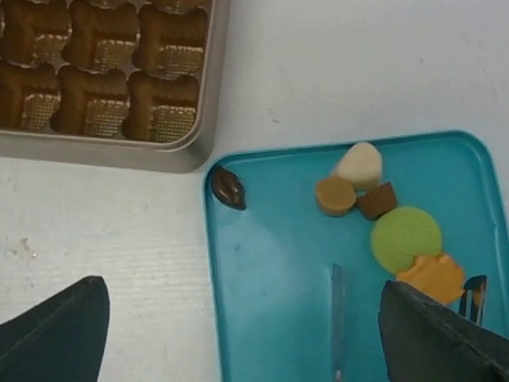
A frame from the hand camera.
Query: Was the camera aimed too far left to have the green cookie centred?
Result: yes
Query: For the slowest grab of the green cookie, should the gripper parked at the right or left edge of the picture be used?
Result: left
